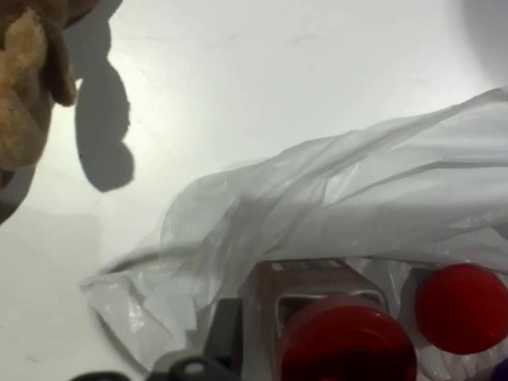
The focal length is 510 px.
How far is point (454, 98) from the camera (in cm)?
26.0
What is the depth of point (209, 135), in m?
0.250
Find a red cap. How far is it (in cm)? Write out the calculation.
Pixel: (465, 307)
Edges: (430, 342), (499, 278)
Apparent size = √((499 - 430)² + (342 - 278)²) = 94 px
Real size ≈ 4.4 cm
Distance = focal length · real size / apparent size = 510 · 4.4 / 94 = 23.9 cm
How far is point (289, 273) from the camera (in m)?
0.206
